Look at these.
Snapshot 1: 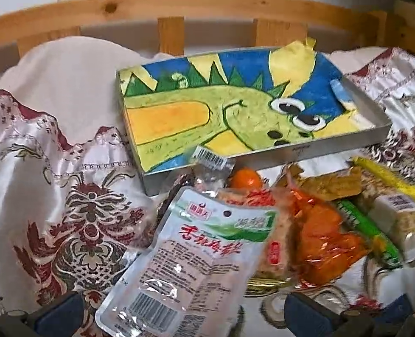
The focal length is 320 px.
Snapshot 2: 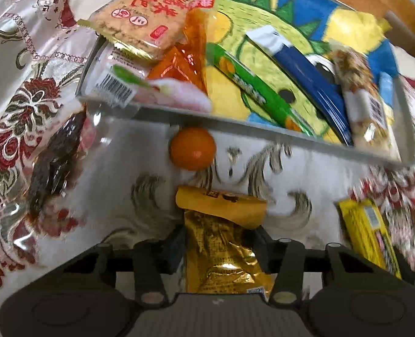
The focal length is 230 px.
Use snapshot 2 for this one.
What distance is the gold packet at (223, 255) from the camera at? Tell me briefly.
I'd estimate 0.131 m.
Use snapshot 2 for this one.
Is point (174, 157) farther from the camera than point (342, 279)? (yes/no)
Yes
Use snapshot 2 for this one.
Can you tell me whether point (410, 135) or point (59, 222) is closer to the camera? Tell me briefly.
Point (59, 222) is closest.
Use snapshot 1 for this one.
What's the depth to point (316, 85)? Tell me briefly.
About 0.503 m from the camera.
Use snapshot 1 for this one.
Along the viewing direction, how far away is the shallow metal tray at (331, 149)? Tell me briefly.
I'd say 0.380 m.
